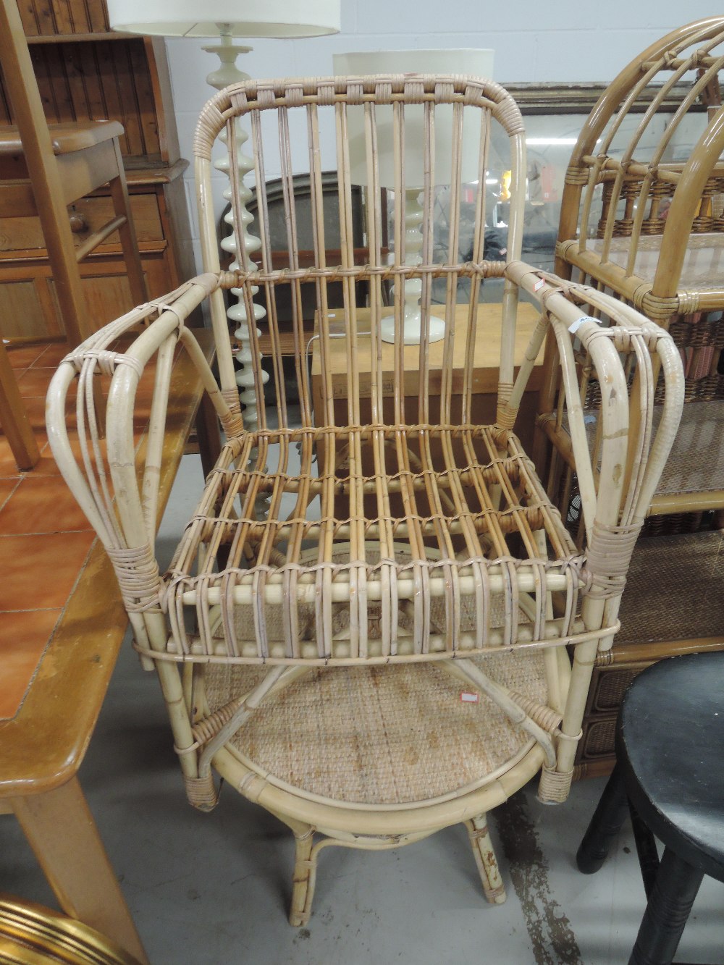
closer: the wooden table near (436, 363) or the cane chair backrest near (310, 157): the cane chair backrest
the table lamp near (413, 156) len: 1.7 feet
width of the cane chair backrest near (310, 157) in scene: 1.6 feet
